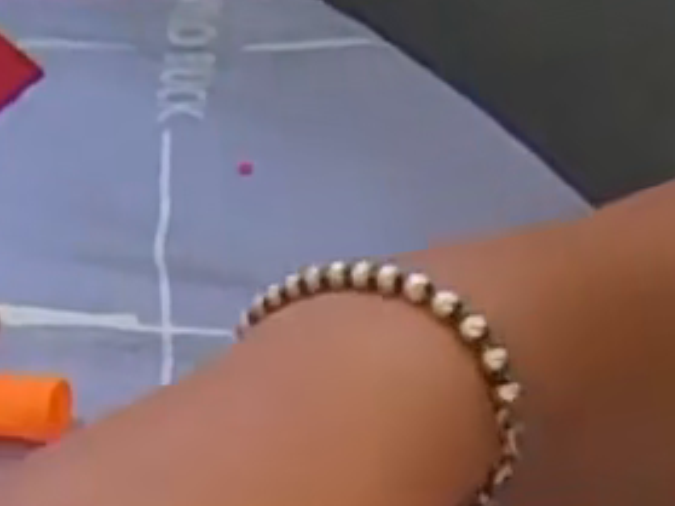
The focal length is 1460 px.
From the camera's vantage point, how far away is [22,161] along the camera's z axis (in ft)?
1.628

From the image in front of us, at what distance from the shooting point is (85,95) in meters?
0.534

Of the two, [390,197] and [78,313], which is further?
[390,197]

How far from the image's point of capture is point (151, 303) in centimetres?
43.6

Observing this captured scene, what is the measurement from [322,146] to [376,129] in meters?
0.020

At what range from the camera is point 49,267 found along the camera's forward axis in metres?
0.452

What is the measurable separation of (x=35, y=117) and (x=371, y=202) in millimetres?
125

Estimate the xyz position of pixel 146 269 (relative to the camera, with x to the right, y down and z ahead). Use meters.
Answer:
(-0.058, 0.005, 0.448)

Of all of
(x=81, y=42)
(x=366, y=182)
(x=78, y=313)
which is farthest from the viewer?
(x=81, y=42)

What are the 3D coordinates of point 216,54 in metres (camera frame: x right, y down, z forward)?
(-0.044, -0.073, 0.542)

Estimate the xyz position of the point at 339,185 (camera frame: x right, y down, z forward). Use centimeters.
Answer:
(0.1, -2.3, 50.4)

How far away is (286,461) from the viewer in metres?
0.205

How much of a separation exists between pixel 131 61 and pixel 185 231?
0.110 metres

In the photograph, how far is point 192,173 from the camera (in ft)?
1.590

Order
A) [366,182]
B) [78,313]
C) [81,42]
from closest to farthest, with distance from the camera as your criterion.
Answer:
[78,313]
[366,182]
[81,42]

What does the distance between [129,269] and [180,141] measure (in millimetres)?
67

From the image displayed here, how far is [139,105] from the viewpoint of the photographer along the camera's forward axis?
20.54 inches

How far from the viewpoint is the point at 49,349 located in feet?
1.399

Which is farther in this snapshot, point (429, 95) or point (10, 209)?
point (429, 95)

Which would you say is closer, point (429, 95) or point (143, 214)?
point (143, 214)

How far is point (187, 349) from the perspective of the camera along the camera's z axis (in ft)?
1.376

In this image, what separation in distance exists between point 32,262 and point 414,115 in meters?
0.144
